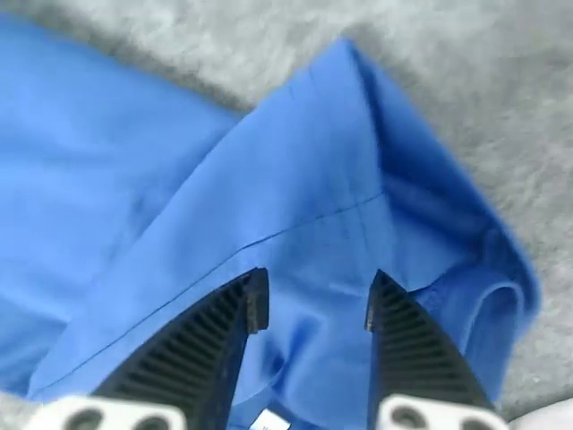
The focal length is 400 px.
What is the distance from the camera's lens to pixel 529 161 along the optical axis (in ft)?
0.485

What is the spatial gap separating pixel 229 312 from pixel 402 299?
0.048 meters

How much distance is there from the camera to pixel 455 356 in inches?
3.61

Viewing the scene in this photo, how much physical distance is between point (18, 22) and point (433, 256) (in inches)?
6.21

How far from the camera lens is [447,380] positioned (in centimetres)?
8.5

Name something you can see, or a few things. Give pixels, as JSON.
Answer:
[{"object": "blue shirt", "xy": [180, 179]}]

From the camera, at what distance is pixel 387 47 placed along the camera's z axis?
132mm

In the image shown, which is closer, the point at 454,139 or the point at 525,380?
the point at 454,139

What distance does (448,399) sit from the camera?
7.9 centimetres

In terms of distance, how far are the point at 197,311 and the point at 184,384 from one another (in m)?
0.025

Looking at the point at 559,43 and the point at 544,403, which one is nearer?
the point at 559,43

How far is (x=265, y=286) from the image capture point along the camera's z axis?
125 mm

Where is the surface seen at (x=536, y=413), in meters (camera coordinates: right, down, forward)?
(0.114, 0.094, 0.190)

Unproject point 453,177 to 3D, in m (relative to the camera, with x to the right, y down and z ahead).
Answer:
(0.055, -0.013, 0.140)

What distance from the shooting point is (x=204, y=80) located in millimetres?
135

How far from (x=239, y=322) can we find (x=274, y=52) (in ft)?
0.282

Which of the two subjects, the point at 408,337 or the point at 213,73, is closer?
the point at 408,337

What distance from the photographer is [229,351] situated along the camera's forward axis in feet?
0.321
